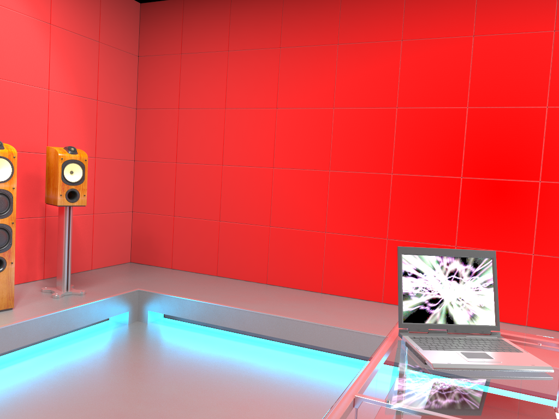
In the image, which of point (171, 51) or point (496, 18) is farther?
point (171, 51)

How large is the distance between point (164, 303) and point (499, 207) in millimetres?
2525

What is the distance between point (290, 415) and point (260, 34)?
3.04m

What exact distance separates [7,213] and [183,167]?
175cm

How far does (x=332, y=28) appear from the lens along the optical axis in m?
3.84

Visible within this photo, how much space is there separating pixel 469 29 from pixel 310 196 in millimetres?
1685

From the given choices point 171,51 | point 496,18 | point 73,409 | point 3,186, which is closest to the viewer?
point 73,409

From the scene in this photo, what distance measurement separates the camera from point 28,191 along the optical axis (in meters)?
3.68

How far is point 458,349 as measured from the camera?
1.40 meters

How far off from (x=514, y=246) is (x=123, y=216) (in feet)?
11.1

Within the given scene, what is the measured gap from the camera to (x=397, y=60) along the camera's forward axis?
3.64 m

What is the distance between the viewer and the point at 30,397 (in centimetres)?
243

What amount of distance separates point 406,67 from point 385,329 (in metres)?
1.92

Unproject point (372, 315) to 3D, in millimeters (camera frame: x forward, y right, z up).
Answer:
(3385, 647, -742)

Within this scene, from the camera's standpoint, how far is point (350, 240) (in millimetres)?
3843

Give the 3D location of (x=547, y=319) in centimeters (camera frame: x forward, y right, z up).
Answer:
(329, 182, -75)

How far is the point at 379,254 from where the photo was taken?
12.3 ft

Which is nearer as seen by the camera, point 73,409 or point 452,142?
point 73,409

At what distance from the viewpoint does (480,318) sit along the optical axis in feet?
5.15

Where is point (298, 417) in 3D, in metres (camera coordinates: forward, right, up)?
(2.39, 0.09, -1.03)

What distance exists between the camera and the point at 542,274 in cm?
329

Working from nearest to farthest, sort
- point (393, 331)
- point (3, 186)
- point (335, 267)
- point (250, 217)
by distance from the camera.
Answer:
point (393, 331), point (3, 186), point (335, 267), point (250, 217)

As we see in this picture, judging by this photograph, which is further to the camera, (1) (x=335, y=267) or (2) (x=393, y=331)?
(1) (x=335, y=267)
